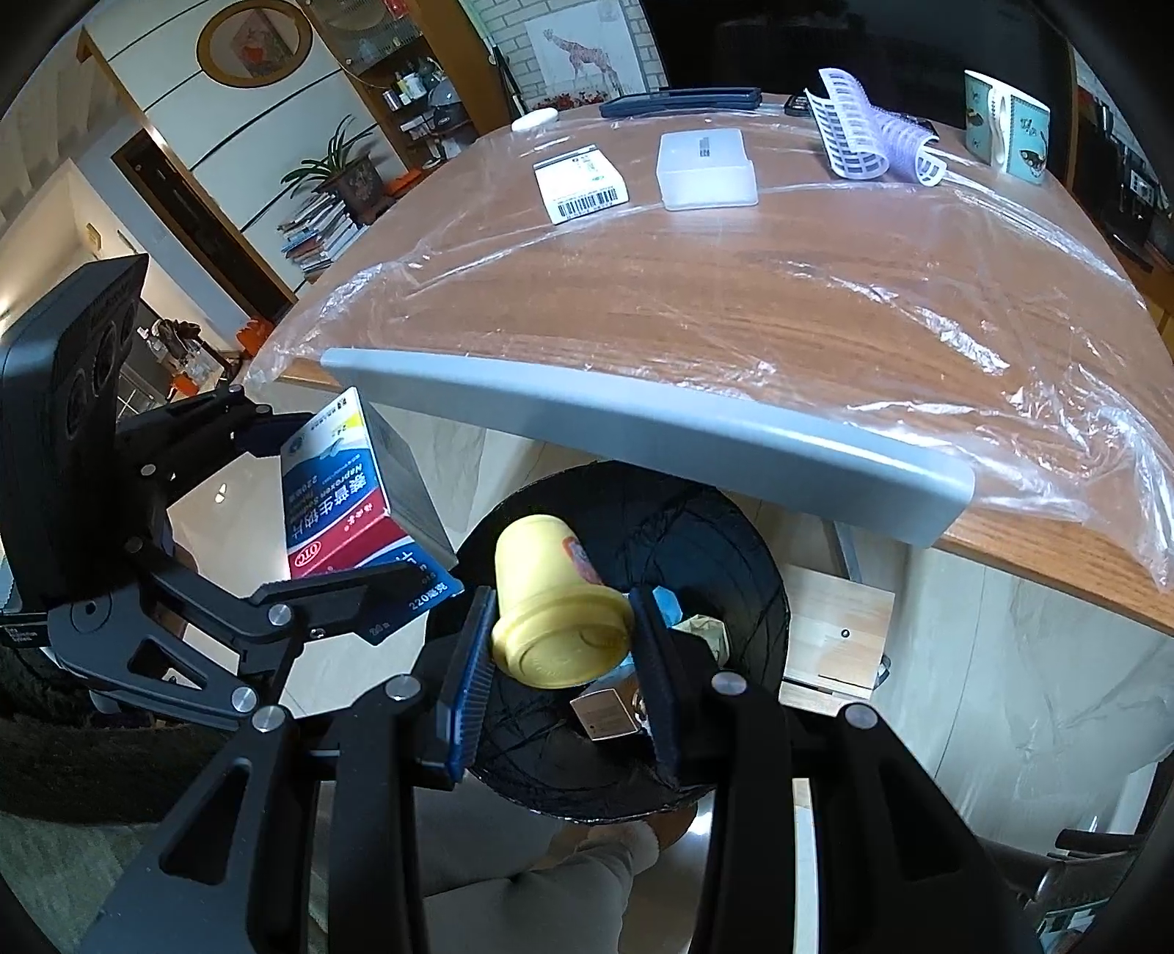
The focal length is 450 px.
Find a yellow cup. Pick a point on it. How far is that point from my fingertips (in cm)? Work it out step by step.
Where the fingertips would meet: at (569, 618), depth ≈ 12.9 cm
Yellow cup: at (558, 609), depth ≈ 9.7 cm
Forward = object depth − fingertip depth = 9.7 − 12.9 = -3.2 cm
Right of the fingertips ≈ -0.3 cm
Down from the fingertips ≈ -1.1 cm
Straight-line distance = √(forward² + right² + down²) = √((-3.2)² + (-0.3)² + (-1.1)²) = 3.4 cm
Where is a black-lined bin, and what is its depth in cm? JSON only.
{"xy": [734, 543], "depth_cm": 28.2}
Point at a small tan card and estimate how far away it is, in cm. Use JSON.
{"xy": [605, 712], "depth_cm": 35.9}
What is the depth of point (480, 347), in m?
0.203
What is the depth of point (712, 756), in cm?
6.3
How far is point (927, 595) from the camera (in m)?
0.710
